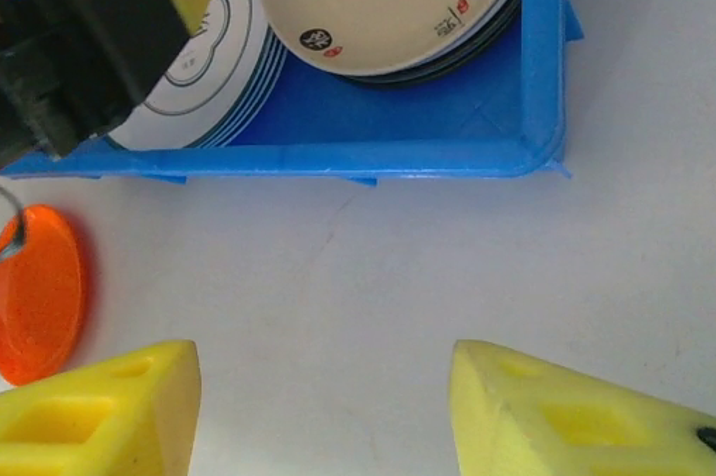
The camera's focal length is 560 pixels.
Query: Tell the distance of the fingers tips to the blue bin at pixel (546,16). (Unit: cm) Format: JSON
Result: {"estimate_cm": 14.2}
